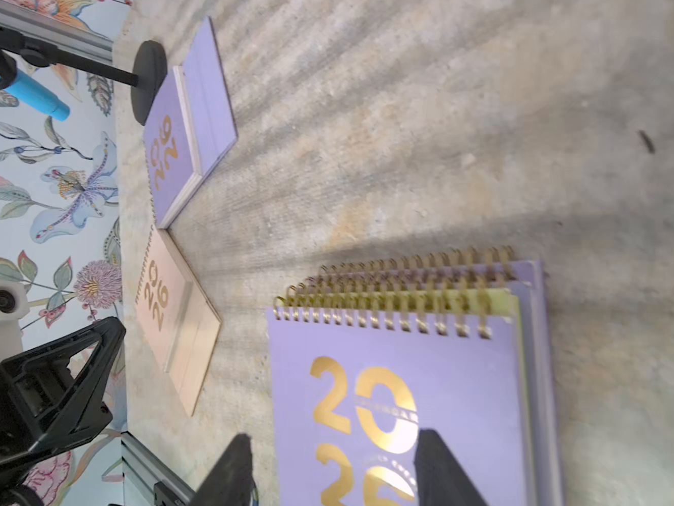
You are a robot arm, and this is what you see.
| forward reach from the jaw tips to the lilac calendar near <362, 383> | 2.5 inches |
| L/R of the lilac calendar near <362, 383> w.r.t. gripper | right |
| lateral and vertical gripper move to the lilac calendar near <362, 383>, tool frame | 0.7 inches to the right, 1.5 inches down |
